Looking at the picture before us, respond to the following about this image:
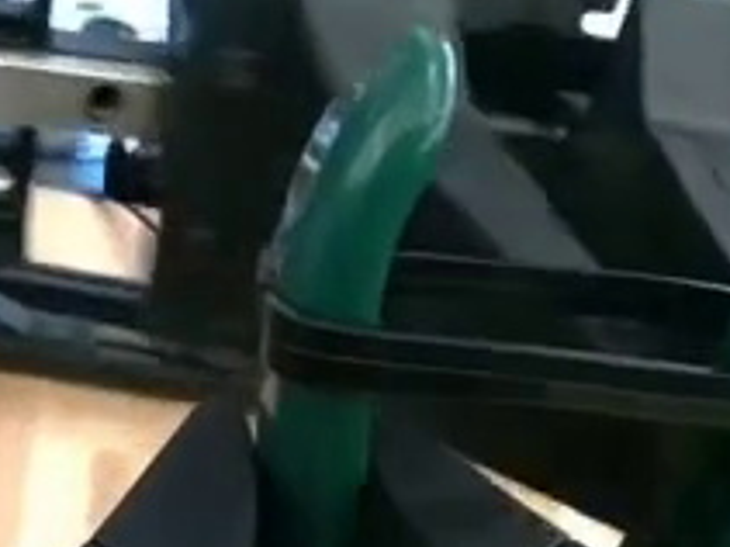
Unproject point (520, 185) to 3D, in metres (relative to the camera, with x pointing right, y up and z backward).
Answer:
(0.015, 0.009, -0.118)

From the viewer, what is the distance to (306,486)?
9.0 cm

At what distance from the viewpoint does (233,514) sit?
0.080 m

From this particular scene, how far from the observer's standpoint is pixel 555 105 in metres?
0.172

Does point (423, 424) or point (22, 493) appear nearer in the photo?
point (423, 424)

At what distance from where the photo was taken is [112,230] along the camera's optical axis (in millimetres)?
641

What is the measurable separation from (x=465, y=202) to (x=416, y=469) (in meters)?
0.032

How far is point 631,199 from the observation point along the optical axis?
0.140 m

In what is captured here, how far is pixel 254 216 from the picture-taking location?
0.482 feet

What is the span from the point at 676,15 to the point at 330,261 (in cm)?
8.1

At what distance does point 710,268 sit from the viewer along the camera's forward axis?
0.400ft

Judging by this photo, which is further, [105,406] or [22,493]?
[105,406]

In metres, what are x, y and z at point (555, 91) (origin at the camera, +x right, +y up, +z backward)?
(0.027, 0.027, -0.173)

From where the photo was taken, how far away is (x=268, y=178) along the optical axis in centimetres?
14.5

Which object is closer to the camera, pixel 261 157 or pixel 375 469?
pixel 375 469

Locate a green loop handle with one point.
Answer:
[326, 313]

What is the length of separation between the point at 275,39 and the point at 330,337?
2.39 inches

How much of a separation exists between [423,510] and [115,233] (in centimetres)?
57.7
